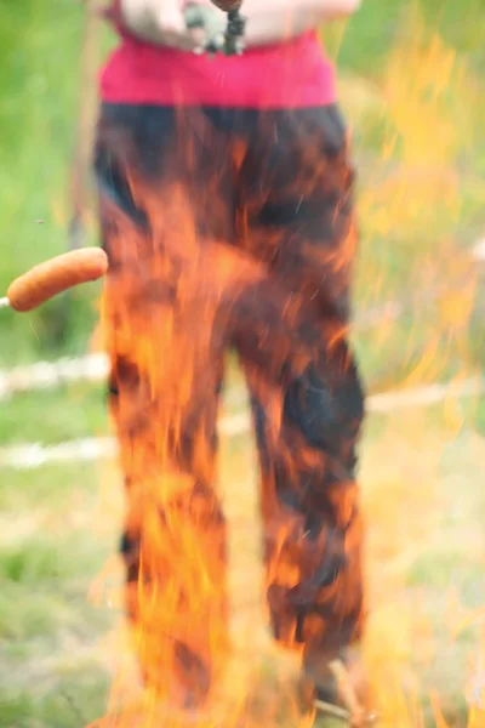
The dark patterned pants or the sausage: which one is farther away from the camera? The dark patterned pants
Is distance camera to pixel (x=311, y=519) smaller than 4m? True or false? True
Range to pixel (x=290, y=397)? In m, please. 2.29m
